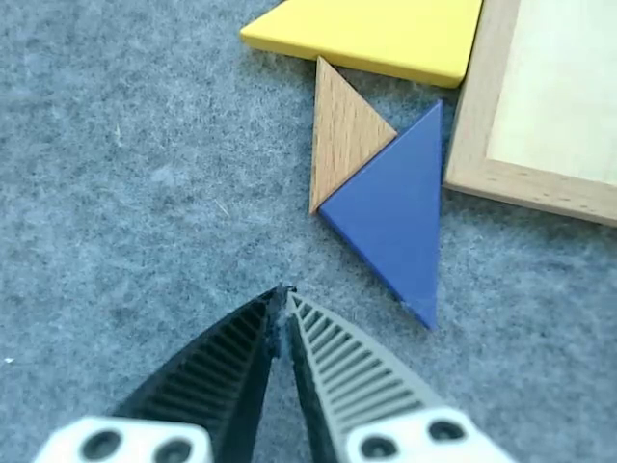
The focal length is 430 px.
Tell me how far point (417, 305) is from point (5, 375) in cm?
13.2

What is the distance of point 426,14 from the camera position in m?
0.13

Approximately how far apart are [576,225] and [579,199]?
0.01 meters

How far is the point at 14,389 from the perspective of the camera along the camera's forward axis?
5.47 inches

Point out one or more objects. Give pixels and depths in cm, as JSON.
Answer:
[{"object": "dark blue triangle", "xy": [396, 204], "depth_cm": 12.4}]

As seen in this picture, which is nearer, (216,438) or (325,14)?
(216,438)

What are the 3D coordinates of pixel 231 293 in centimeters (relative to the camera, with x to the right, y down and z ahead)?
(-2.4, 1.9, 13.5)

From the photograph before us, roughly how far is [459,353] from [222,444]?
0.08 meters

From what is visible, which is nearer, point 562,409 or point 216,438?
point 216,438

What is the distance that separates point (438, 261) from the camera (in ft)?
0.43

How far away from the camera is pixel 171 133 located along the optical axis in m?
0.14

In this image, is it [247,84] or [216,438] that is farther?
[247,84]

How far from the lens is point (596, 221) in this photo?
122 mm

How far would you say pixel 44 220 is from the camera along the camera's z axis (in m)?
0.14

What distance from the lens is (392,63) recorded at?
5.02 inches

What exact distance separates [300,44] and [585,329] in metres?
0.12

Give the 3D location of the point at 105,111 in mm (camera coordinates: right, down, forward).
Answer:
(-66, -39, 143)

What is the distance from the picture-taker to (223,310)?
135mm
